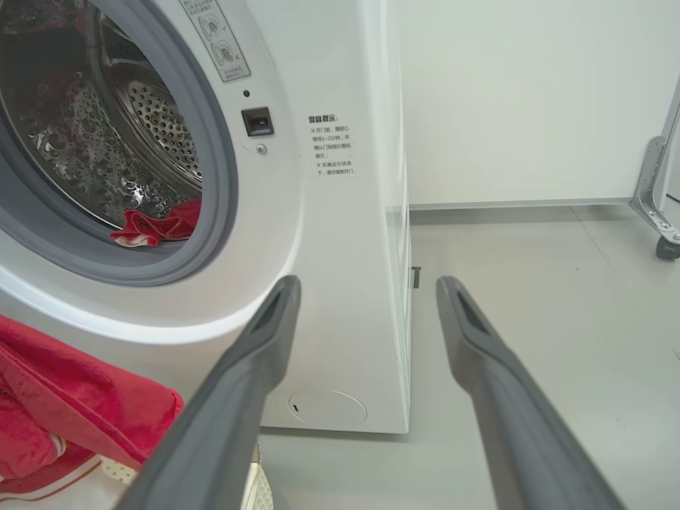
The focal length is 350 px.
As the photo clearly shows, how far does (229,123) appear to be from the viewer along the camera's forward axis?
0.898 feet

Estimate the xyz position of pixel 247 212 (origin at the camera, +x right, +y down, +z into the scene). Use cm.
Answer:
(-8.3, -3.8, 31.9)

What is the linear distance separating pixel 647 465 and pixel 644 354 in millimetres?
201

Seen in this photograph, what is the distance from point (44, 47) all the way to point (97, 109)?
0.125 metres

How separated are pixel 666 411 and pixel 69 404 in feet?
2.311

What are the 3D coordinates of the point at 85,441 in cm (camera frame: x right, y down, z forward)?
(-18.9, 13.9, 25.9)

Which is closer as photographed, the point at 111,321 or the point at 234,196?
the point at 234,196

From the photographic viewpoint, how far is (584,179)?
0.807 m

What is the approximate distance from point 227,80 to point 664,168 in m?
0.985

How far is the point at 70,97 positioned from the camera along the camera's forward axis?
54.0 cm

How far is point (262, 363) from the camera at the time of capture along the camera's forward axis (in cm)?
7.8

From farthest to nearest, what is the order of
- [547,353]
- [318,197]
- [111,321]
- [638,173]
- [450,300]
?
[638,173] > [547,353] > [111,321] > [318,197] > [450,300]

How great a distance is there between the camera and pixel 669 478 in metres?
0.398

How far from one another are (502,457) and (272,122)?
0.260 meters

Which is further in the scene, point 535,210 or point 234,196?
point 535,210

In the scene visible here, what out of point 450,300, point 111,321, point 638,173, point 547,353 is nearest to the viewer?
point 450,300

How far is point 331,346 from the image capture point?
382mm

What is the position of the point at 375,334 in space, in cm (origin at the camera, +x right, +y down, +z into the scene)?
(3.6, 8.3, 36.1)

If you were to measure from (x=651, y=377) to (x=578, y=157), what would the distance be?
1.641 feet

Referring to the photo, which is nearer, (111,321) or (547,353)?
(111,321)

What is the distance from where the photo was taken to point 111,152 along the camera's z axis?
0.602m

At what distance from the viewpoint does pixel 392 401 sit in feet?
1.405

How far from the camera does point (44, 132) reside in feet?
1.533
